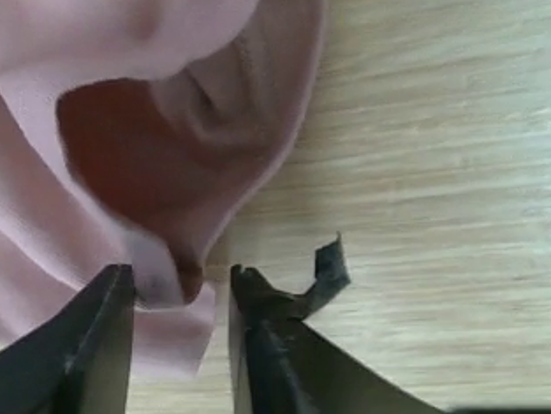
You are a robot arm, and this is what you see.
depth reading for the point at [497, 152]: 0.153 m
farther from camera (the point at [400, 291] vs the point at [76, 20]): the point at [400, 291]
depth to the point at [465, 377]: 0.174 m
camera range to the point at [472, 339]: 0.170 m
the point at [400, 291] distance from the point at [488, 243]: 0.023 m
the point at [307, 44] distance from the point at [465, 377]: 0.090 m
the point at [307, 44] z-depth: 0.143 m
